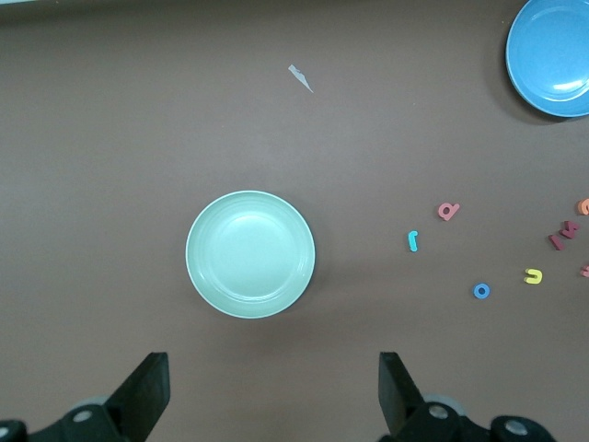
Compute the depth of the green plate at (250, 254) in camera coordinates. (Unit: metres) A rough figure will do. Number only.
0.56
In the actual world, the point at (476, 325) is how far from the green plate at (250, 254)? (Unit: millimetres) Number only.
385
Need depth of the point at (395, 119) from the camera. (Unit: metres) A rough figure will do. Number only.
0.56
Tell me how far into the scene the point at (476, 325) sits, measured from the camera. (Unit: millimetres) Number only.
580
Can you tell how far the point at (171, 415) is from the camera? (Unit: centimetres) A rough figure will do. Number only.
58
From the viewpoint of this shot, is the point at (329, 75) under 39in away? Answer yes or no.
Yes.
